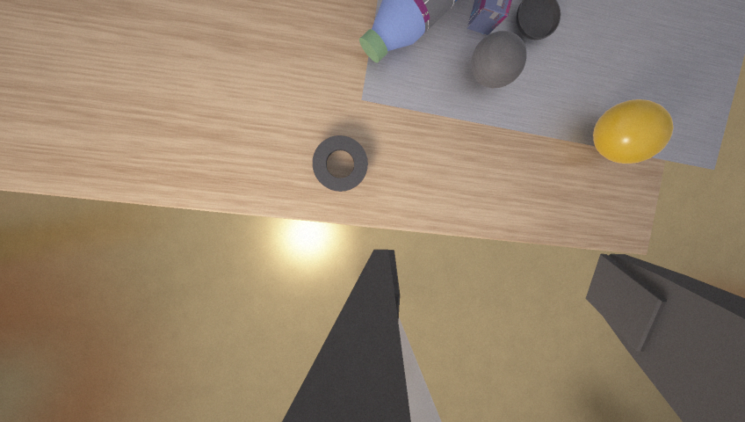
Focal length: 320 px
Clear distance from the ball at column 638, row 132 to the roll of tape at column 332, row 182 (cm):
26.7 centimeters
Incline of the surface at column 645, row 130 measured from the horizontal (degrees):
24°
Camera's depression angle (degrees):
82°
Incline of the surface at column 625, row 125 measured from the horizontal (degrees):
51°
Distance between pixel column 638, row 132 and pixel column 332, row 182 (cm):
32.8 centimeters
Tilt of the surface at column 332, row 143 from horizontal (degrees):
0°
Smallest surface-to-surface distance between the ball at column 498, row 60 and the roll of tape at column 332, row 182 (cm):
14.7 centimeters
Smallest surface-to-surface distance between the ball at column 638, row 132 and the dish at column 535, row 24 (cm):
10.9 centimeters
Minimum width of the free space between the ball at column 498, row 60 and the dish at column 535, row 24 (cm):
2.9 centimeters
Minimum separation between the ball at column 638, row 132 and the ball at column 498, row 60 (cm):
11.1 centimeters
